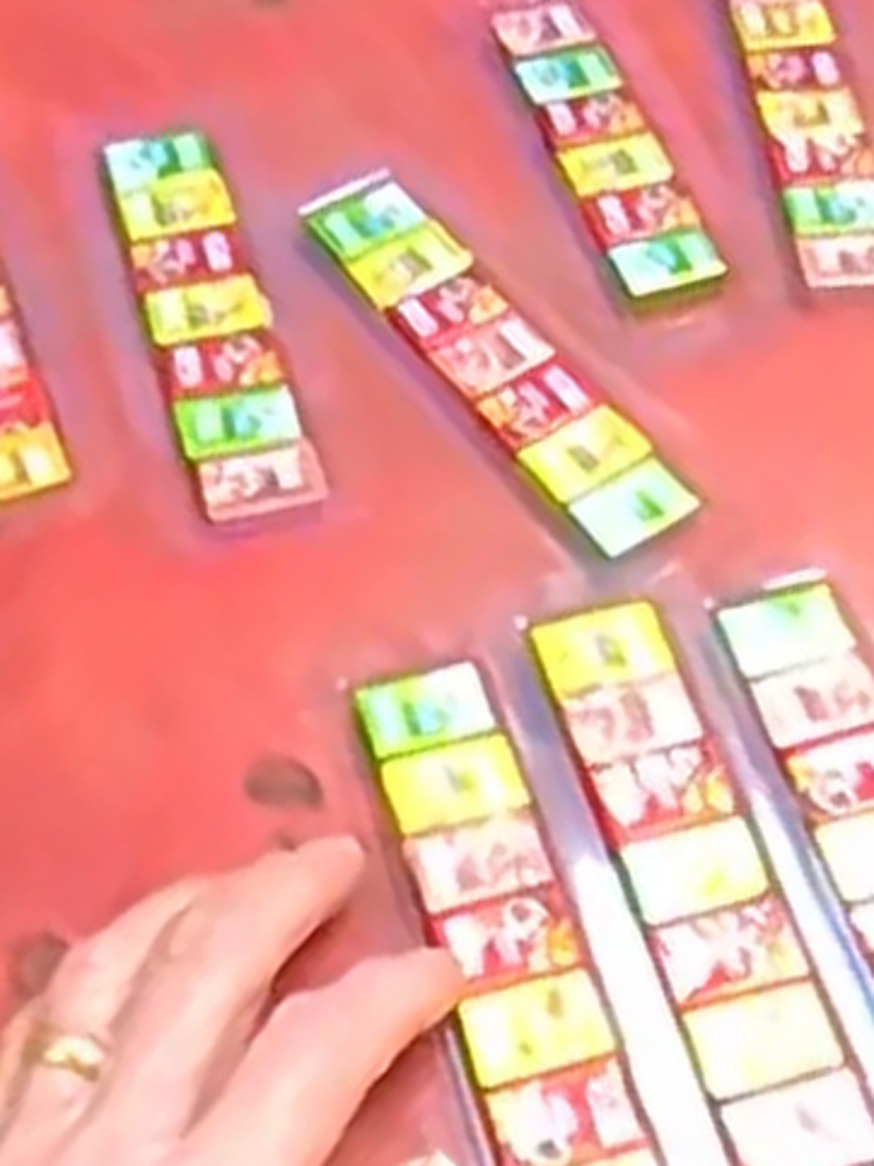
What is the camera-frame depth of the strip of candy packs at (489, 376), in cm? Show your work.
Opposite edges: (332, 192), (660, 535)
Physical size across the line of sight ~ 10.7 cm
Apparent size = sqrt((660 - 332)**2 + (535 - 192)**2) = 475 px
Focal length ~ 1910 px
Depth = focal length * physical size / apparent size = 1910 * 10.7 / 475 = 43.0 cm
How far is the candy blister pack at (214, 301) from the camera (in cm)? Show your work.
Opposite edges: (147, 136), (268, 514)
Physical size across the line of sight ~ 9.0 cm
Apparent size = sqrt((268 - 147)**2 + (514 - 136)**2) = 397 px
Depth = focal length * physical size / apparent size = 1910 * 9.0 / 397 = 43.3 cm
